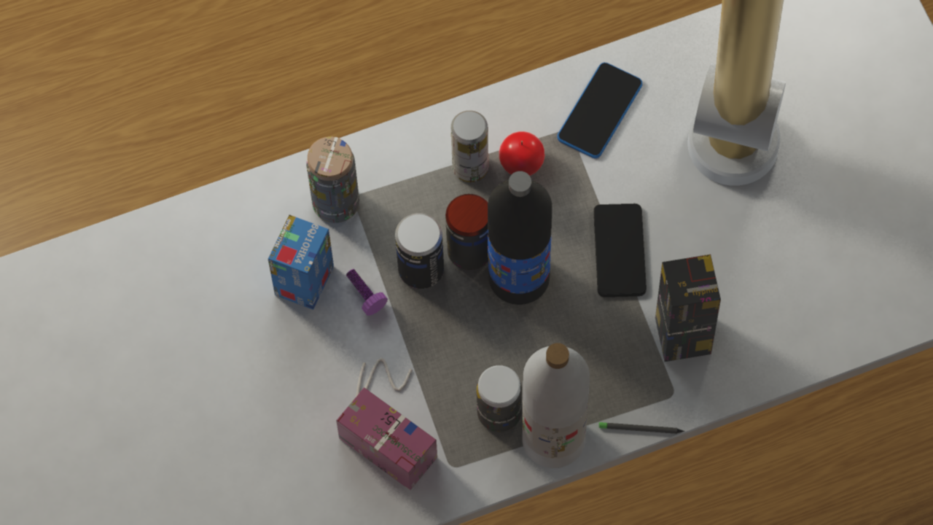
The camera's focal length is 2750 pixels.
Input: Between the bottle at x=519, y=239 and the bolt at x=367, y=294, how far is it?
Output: The 3D distance between the bolt at x=367, y=294 and the bottle at x=519, y=239 comes to 29cm.
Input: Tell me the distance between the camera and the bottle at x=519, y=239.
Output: The z-distance from the camera to the bottle at x=519, y=239 is 372cm.
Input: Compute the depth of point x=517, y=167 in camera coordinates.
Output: The distance between the lens and point x=517, y=167 is 396cm.
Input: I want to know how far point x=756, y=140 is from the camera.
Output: The depth of point x=756, y=140 is 388cm.
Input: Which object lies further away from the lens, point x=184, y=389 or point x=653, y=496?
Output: Of point x=184, y=389 and point x=653, y=496, the camera is farther from point x=653, y=496.
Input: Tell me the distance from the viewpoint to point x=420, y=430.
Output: Point x=420, y=430 has a depth from the camera of 377cm.
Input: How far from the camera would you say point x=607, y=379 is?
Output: The camera is separated from point x=607, y=379 by 387cm.
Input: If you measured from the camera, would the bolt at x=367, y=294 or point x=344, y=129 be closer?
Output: Of the bolt at x=367, y=294 and point x=344, y=129, the one in front from the camera's view is the bolt at x=367, y=294.
